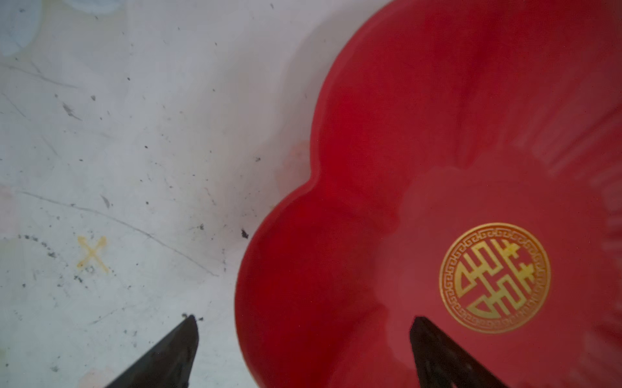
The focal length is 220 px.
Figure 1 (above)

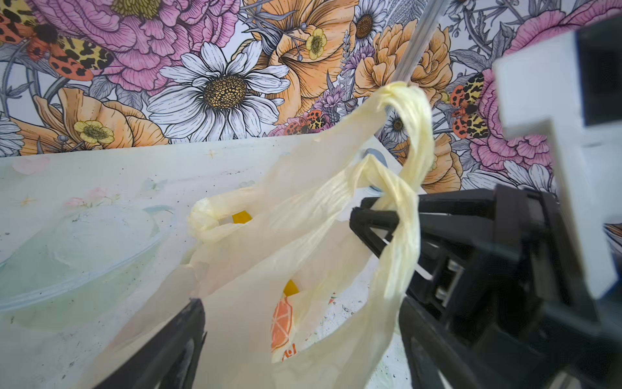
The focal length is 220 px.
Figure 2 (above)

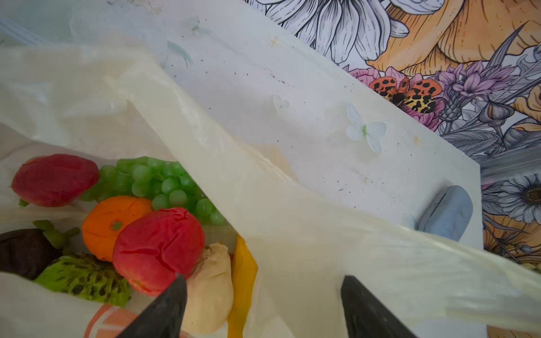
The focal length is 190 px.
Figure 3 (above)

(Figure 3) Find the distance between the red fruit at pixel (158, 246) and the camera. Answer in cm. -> 15.1 cm.
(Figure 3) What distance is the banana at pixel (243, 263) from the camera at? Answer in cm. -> 22.5 cm.
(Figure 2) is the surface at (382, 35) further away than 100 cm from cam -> No.
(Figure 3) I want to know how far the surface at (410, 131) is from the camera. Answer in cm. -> 43.6 cm.
